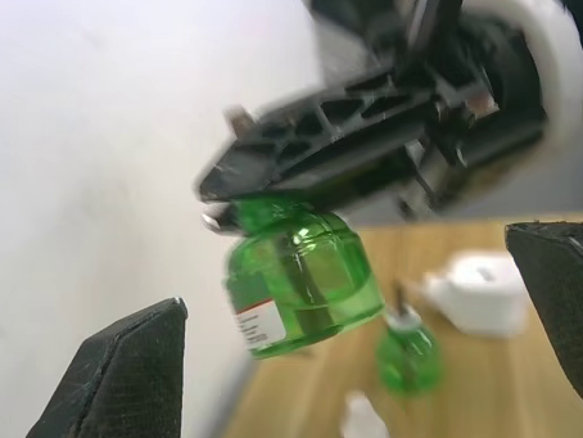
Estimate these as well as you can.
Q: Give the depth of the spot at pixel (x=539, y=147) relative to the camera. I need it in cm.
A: The depth is 15.3 cm.
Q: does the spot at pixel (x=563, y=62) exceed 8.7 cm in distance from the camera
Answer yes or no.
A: Yes.
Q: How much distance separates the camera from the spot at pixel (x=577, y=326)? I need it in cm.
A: It's roughly 7.7 cm from the lens.
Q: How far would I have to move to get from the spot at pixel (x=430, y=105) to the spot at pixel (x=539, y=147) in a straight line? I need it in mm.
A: Best guess: 38 mm.
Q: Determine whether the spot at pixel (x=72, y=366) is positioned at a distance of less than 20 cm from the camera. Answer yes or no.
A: Yes.
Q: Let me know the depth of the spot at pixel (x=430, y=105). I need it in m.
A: The depth is 0.145 m.
